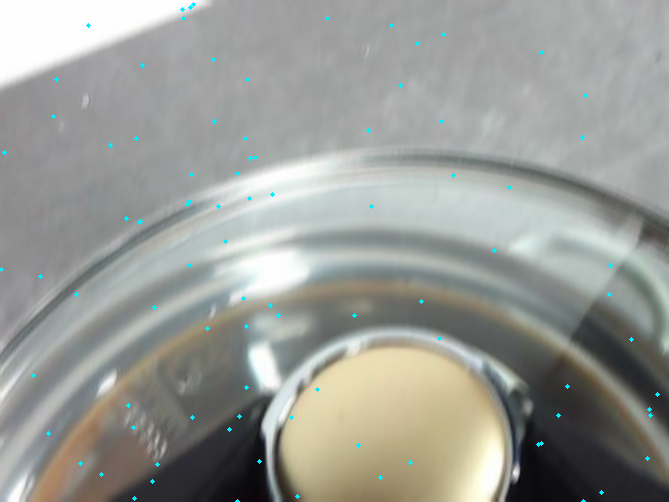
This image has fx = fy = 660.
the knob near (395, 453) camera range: 10cm
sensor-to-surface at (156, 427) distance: 16cm
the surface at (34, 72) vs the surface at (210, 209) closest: The surface at (210, 209)
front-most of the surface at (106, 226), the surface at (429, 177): The surface at (429, 177)
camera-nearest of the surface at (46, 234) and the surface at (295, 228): The surface at (295, 228)
